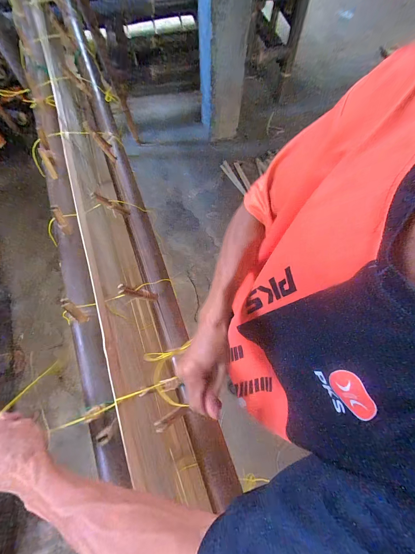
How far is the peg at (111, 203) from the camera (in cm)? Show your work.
Edge pixels: (92, 195), (130, 212)
Actual span ~ 7.8 cm
Span in pixels = sqrt((130 - 92)**2 + (212 - 195)**2) = 42 px
Focal length ~ 240 px
Distance from the camera = focal length * actual span / span in pixels = 240 * 7.8 / 42 = 44.6 cm
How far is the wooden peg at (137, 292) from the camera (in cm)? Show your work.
Edge pixels: (117, 288), (157, 296)
Actual span ~ 6.6 cm
Span in pixels = sqrt((157 - 117)**2 + (296 - 288)**2) = 41 px
Distance from the camera = focal length * actual span / span in pixels = 240 * 6.6 / 41 = 38.6 cm
